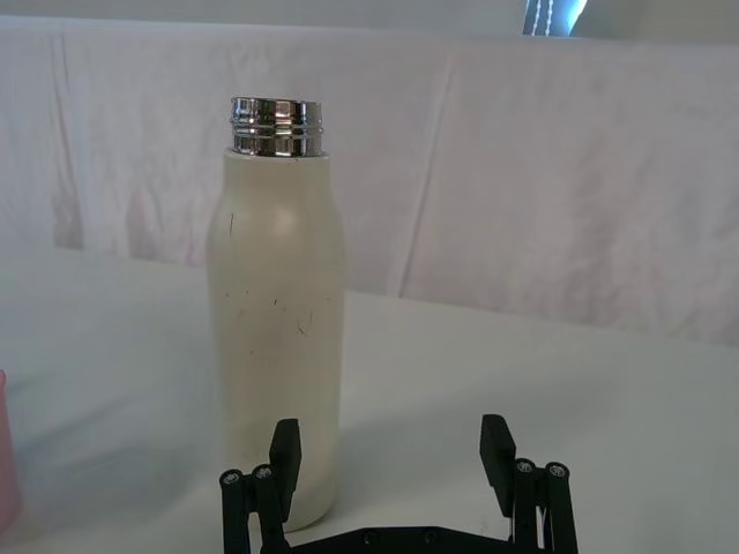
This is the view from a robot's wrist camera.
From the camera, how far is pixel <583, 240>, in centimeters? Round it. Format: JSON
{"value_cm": 55}
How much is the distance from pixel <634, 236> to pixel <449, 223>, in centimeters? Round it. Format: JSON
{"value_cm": 22}
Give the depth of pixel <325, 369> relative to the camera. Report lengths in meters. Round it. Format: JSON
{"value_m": 0.20}
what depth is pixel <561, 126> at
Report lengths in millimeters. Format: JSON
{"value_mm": 513}
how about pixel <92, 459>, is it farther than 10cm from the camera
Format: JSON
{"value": true}
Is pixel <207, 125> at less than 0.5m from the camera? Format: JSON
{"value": false}
